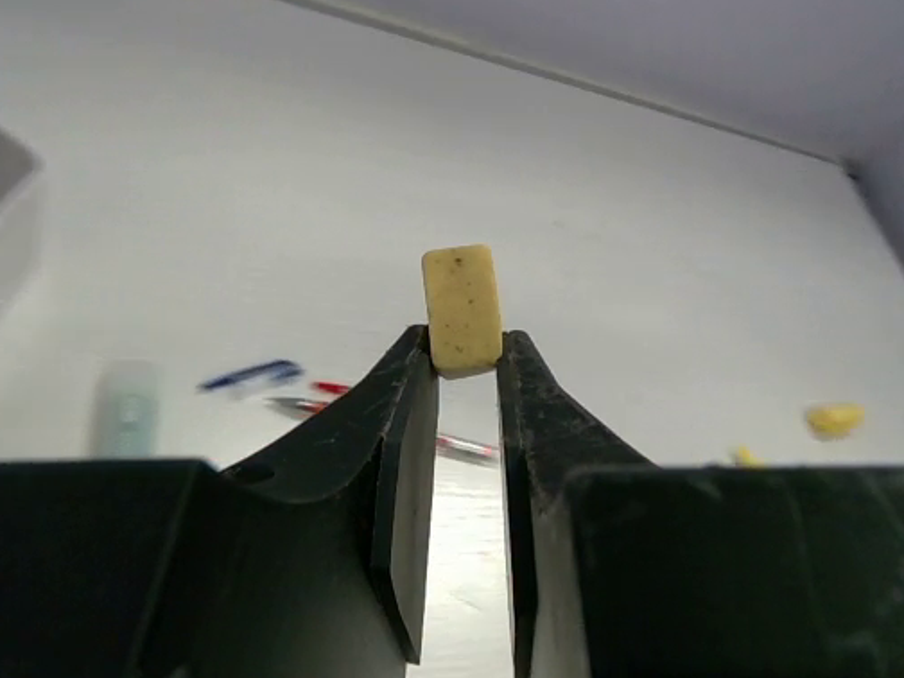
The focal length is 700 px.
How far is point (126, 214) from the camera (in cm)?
40.0
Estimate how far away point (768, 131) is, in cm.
85.5
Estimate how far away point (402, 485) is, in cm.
8.6
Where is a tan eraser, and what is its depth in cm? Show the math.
Position in the image: (461, 307)
Edge pixels: (456, 248), (470, 375)
Size in the image = sqrt((470 - 456)^2 + (375 - 248)^2) = 128 px
Real size ≈ 2.5 cm
Distance = focal length * real size / size in the image = 700 * 2.5 / 128 = 13.7 cm
